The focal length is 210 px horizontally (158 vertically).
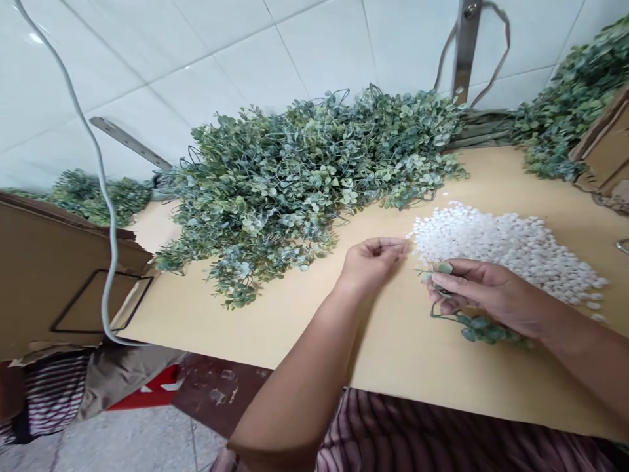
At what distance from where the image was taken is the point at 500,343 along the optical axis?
0.18 meters

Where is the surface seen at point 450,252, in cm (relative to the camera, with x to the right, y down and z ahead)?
(18.8, 3.0, 25.7)

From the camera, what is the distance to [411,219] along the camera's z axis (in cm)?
33.3

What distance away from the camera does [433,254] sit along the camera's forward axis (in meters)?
0.27

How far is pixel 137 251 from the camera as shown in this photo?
593 millimetres

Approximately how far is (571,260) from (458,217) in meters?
0.14

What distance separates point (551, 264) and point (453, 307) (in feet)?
0.47

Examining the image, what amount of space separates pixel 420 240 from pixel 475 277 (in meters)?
0.13

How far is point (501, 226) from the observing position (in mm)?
248

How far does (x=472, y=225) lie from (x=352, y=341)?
0.836 feet

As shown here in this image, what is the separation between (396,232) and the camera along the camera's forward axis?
1.075ft

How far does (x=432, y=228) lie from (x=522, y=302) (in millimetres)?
188

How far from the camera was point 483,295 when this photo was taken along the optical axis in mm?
147

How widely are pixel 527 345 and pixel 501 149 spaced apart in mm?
451

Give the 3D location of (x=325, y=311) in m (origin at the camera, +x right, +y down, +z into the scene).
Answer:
(0.013, 0.108, 0.223)

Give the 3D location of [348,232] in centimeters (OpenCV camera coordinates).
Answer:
(6.4, -0.9, 37.7)

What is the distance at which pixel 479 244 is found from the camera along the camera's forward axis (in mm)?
242

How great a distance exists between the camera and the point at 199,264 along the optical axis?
0.54m
